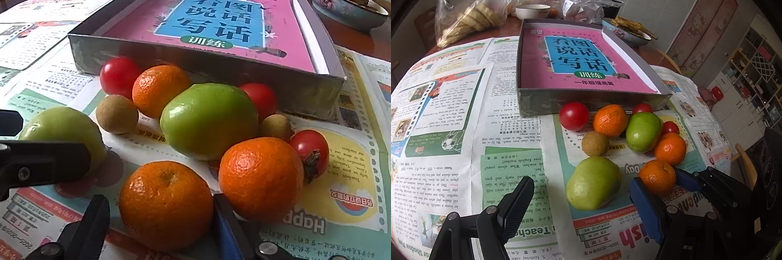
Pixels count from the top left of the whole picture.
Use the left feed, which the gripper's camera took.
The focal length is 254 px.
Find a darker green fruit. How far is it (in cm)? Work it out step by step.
Pixel: (208, 121)
Opposite edges: (170, 145), (247, 95)
Size in pixels = sqrt((247 - 170)**2 + (145 - 95)**2) = 92 px
Actual size ~ 5.0 cm
Distance = focal length * actual size / size in pixels = 254 * 5.0 / 92 = 13.8 cm
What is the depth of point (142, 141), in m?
0.161
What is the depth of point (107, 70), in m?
0.177
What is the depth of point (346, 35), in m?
0.294
